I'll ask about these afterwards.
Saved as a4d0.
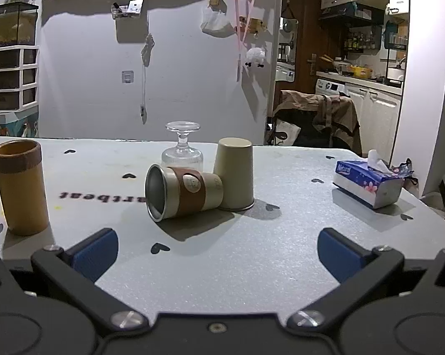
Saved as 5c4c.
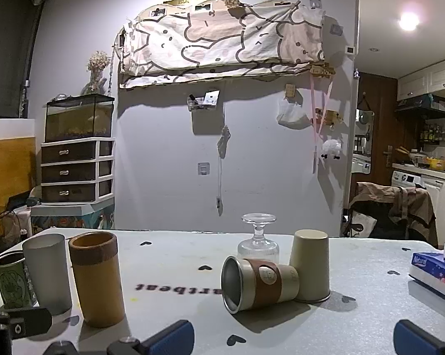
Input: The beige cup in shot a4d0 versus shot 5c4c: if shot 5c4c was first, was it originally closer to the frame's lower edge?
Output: yes
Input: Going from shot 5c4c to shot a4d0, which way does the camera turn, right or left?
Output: right
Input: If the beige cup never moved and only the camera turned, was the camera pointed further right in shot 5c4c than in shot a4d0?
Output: no
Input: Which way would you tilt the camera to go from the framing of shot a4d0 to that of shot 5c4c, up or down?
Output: up
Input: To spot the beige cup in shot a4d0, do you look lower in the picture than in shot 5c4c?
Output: no
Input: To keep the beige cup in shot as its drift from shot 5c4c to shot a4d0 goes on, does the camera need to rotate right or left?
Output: left
